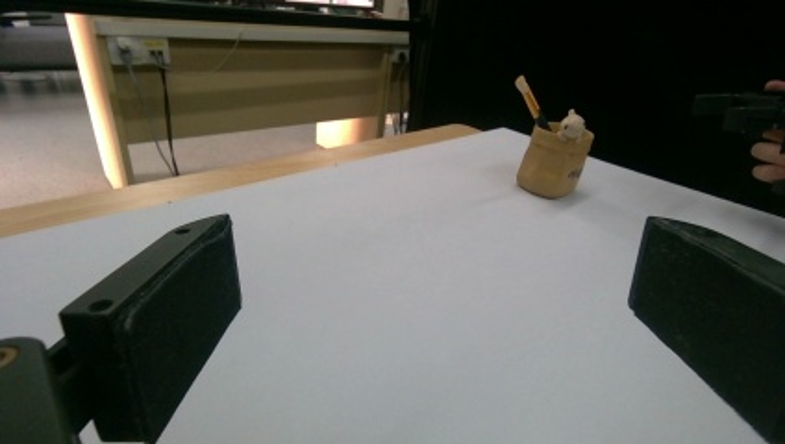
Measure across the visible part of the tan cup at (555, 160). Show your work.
Actual span ~ 6.9 cm
Edges: (527, 150), (581, 169)
Span in pixels = sqrt((581 - 527)**2 + (169 - 150)**2) = 57 px
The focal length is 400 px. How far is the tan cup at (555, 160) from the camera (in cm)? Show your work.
Distance = focal length * actual span / span in pixels = 400 * 6.9 / 57 = 48.4 cm
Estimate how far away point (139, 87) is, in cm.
132.4
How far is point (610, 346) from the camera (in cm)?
28.3
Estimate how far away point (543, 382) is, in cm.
24.8
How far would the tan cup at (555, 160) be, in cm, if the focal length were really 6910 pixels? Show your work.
Distance = focal length * actual span / span in pixels = 6910 * 6.9 / 57 = 836.5 cm
